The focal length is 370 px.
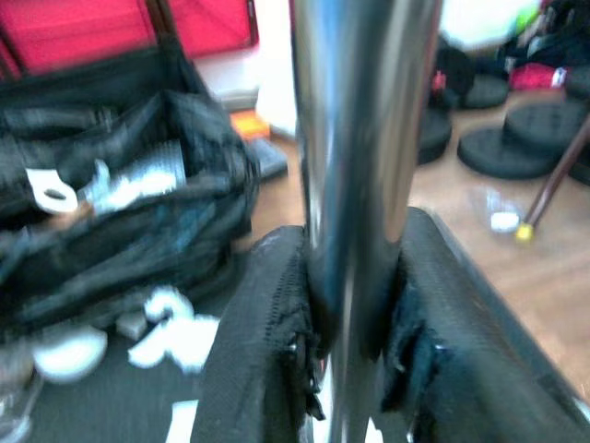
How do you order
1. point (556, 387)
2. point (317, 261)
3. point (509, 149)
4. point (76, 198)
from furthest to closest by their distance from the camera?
point (509, 149) → point (76, 198) → point (556, 387) → point (317, 261)

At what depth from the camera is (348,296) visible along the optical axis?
65 millimetres

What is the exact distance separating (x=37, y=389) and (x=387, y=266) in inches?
25.38

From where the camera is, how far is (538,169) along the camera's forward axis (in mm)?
809

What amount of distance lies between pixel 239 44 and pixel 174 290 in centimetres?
72.0

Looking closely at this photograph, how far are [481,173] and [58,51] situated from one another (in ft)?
3.360

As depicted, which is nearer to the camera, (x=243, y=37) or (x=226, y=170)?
(x=226, y=170)

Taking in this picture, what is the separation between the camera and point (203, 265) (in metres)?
0.583

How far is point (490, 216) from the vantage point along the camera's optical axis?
2.421ft

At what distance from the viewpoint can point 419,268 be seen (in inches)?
2.70

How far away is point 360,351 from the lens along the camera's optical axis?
0.074 m

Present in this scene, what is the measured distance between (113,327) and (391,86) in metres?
0.646

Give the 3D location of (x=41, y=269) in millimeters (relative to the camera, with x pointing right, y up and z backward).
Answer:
(-345, -73, -512)

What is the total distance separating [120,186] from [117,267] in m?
0.196

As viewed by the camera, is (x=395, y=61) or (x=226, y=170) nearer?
(x=395, y=61)

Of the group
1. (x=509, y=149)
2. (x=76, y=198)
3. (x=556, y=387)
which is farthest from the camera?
(x=509, y=149)

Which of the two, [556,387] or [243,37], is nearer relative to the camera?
[556,387]

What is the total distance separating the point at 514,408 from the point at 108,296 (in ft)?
1.861

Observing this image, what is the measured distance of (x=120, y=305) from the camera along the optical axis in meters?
0.543

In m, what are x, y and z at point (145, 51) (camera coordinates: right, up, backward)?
(-0.292, 0.321, -0.734)

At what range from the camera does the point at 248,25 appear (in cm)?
99.1

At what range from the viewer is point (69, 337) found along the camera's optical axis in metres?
0.531

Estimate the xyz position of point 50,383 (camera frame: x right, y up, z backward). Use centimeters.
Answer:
(-34.9, -23.8, -53.9)
